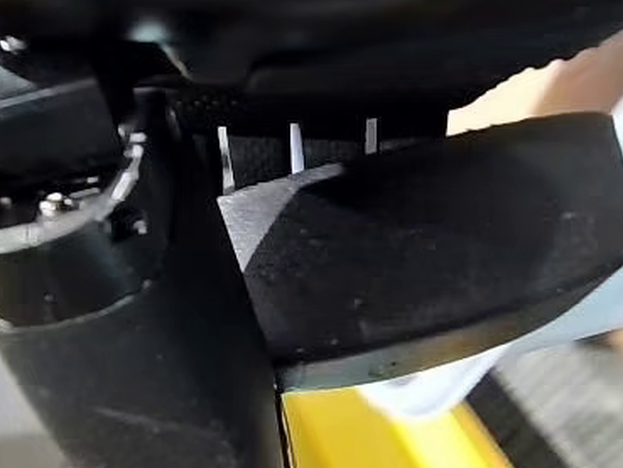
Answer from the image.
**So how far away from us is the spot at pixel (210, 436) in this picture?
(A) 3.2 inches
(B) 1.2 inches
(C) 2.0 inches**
(A) 3.2 inches

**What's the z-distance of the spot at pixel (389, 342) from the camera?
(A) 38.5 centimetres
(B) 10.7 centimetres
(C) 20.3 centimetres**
(B) 10.7 centimetres

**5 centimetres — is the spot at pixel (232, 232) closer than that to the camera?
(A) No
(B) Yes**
(A) No

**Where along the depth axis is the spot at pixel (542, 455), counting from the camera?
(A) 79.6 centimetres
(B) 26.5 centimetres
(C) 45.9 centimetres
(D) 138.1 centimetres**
(A) 79.6 centimetres

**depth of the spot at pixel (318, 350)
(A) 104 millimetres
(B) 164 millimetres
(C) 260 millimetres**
(A) 104 millimetres

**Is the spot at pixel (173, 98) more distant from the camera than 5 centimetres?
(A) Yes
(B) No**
(A) Yes

